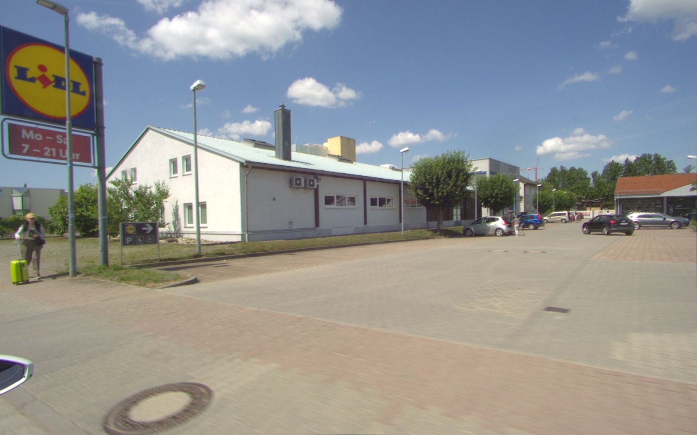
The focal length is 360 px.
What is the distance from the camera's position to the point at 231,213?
18.4 metres

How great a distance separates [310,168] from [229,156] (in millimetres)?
4908

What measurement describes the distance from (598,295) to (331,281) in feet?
16.8

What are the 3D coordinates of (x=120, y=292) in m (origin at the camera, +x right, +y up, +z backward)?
(-4.49, -1.29, -7.00)

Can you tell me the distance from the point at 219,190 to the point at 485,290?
15660 millimetres

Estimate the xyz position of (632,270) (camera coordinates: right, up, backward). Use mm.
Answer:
(6796, -1078, -8543)

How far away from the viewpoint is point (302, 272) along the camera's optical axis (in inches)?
374

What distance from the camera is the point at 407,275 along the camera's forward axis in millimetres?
8699

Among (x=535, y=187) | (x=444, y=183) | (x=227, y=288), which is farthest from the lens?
(x=535, y=187)

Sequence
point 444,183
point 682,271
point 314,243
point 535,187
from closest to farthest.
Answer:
point 682,271, point 314,243, point 444,183, point 535,187

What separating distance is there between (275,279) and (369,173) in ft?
71.9

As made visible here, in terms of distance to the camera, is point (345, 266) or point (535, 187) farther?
point (535, 187)

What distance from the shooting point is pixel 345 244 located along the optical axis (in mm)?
19291

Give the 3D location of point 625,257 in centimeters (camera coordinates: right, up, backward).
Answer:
(859, -101, -1107)

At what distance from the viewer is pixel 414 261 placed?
11514 mm

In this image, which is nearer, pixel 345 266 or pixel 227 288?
pixel 227 288

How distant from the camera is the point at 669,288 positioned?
6635mm

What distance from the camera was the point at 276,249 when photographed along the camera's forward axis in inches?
619

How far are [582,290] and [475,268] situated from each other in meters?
3.13

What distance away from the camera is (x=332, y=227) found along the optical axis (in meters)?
23.1

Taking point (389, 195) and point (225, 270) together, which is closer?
point (225, 270)

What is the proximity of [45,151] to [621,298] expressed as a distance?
12887mm

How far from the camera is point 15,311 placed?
19.2 ft
